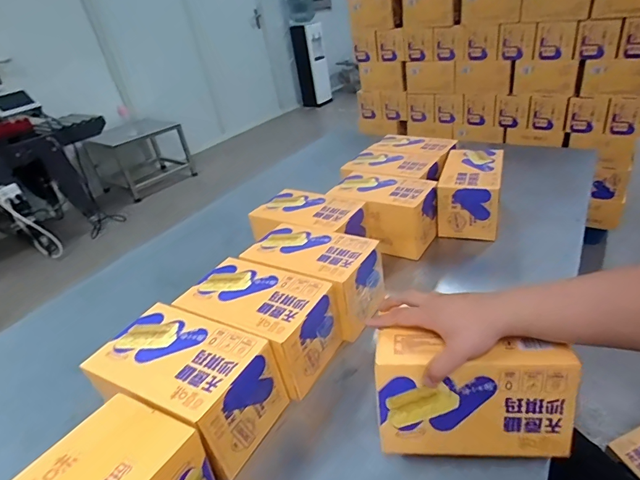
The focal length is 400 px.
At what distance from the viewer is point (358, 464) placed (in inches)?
20.67

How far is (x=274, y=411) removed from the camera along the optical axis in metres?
0.594

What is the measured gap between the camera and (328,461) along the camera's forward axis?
0.546m

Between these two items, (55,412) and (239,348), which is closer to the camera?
(239,348)

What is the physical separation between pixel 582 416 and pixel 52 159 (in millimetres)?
2661

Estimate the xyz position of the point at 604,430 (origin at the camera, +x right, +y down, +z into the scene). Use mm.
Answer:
(788, 527, 1029)

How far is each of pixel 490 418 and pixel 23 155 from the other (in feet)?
8.438

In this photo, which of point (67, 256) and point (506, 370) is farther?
point (67, 256)

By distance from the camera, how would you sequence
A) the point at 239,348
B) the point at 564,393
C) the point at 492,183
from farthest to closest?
1. the point at 492,183
2. the point at 239,348
3. the point at 564,393

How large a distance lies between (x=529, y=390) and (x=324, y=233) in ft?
1.508

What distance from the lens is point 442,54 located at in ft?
5.246

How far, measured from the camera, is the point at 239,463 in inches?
21.02

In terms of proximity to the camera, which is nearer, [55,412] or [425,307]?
[425,307]

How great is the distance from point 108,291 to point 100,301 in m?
0.025

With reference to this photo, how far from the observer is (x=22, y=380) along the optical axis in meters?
0.778

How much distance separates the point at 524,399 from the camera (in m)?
0.425

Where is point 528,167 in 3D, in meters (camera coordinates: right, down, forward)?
(0.572, -0.199, 1.041)

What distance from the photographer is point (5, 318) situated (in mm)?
2067

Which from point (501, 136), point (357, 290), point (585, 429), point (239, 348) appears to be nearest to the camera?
point (239, 348)

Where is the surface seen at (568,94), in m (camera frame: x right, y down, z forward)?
(0.899, -0.526, 1.357)

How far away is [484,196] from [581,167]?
18.07 inches

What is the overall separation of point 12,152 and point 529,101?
2461mm

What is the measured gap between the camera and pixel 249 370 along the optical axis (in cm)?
53.2
